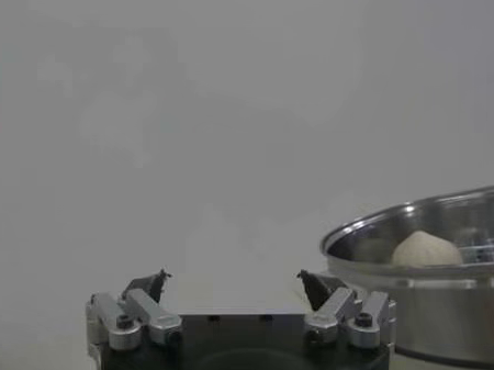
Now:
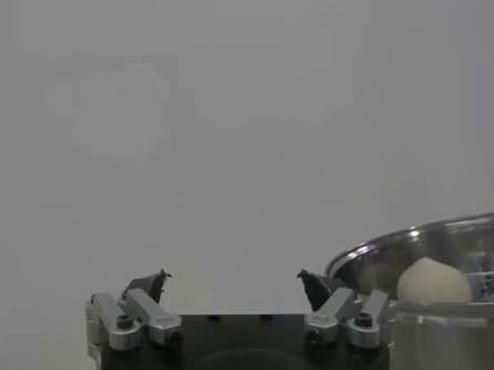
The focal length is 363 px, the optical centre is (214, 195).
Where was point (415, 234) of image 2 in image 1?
[410, 209]
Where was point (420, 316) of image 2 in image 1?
[412, 280]
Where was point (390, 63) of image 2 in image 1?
[387, 41]
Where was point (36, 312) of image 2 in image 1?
[34, 291]
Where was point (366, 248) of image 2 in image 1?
[361, 223]
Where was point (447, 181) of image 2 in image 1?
[442, 161]
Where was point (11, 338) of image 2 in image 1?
[10, 317]
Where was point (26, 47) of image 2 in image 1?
[20, 25]
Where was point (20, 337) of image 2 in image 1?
[18, 316]
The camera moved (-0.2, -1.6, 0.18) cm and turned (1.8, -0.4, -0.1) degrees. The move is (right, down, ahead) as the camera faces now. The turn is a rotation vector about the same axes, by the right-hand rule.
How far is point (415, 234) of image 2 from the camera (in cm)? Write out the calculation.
Same point in image 1: (410, 209)
Lens distortion: small
Without the rotation = (410, 209) rotated by (-1.8, 0.4, 0.1) degrees = (414, 221)
Parallax in y = 221 - 234 = -13 px
Pixels from centre = 221 - 195 = 26 px
Depth = (focal length * move down - pixels from centre * move ahead) / parallax = (363 * (-1.6) - 26 * 0.18) / (-13) = (-580.8 - 4.68) / (-13) = -585.48 / (-13) = 45.0 cm
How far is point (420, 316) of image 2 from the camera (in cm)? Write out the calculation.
Same point in image 1: (412, 280)
Lens distortion: small
Without the rotation = (412, 280) rotated by (-1.8, 0.4, 0.1) degrees = (417, 293)
Parallax in y = 293 - 316 = -23 px
Pixels from centre = 293 - 195 = 98 px
Depth = (focal length * move down - pixels from centre * move ahead) / parallax = (363 * (-1.6) - 98 * 0.18) / (-23) = (-580.8 - 17.64) / (-23) = -598.44 / (-23) = 26.0 cm
